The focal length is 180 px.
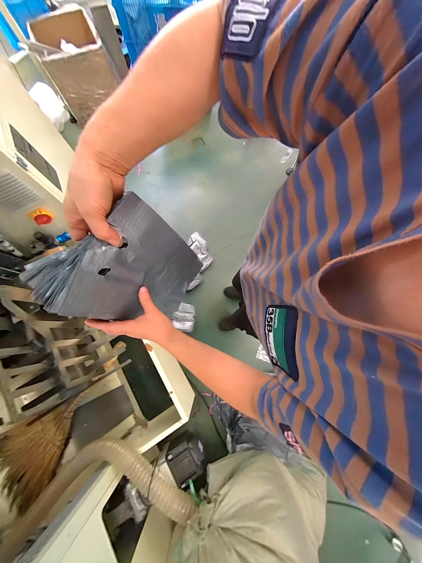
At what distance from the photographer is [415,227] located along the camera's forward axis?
0.130m

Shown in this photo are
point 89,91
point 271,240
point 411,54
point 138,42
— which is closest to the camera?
point 411,54

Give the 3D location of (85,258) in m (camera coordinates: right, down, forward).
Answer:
(-0.159, -0.029, 0.230)

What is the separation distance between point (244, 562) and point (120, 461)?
1.574 ft

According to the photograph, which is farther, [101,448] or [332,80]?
[101,448]

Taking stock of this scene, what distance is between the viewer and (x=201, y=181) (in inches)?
63.79

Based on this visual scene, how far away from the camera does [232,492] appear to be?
62.9 centimetres

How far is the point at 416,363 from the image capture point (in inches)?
5.22

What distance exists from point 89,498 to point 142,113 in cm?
96.7

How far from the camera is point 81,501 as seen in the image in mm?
545

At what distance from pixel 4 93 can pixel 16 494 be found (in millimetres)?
1721

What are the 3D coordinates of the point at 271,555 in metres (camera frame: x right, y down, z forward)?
(0.183, 0.829, 0.548)

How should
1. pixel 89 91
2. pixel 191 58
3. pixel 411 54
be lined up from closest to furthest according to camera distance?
pixel 411 54 < pixel 191 58 < pixel 89 91

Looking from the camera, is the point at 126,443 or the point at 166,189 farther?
the point at 166,189

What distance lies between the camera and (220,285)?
133.3 cm

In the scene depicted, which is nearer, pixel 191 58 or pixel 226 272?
pixel 191 58

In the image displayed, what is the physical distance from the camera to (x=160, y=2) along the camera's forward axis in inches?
42.37

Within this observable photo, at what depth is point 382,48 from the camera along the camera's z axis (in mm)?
121

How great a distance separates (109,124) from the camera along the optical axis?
19.0cm

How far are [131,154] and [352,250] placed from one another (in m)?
0.265

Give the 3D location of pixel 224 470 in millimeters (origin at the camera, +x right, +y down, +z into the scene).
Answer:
(57, 766, 734)

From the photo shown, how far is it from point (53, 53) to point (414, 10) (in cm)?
203.4

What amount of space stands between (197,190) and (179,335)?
160.3cm
